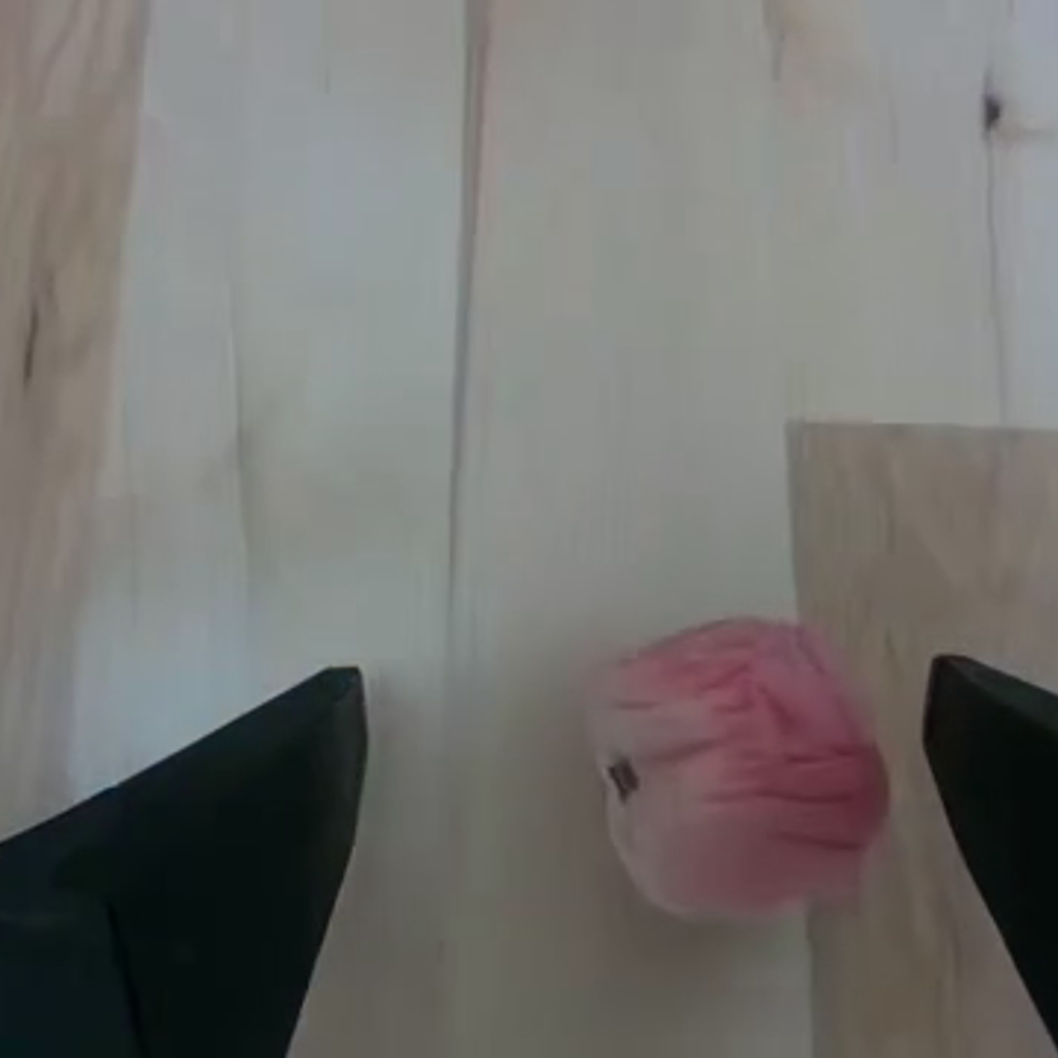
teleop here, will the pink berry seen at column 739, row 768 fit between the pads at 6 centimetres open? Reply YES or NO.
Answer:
YES
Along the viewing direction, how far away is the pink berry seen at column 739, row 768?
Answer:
around 0.094 metres
